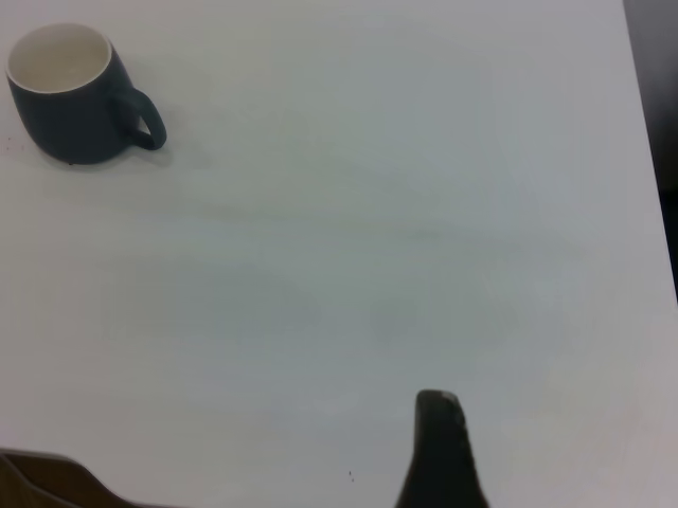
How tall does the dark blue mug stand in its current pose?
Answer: Roughly 9.5 cm
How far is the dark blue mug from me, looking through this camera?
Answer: Roughly 48.7 cm
